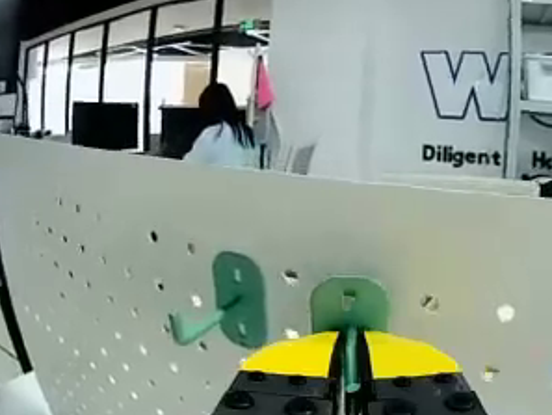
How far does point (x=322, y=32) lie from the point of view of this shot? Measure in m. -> 2.45 m
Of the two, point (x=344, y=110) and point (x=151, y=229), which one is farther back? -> point (x=344, y=110)
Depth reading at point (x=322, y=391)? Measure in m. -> 0.08 m
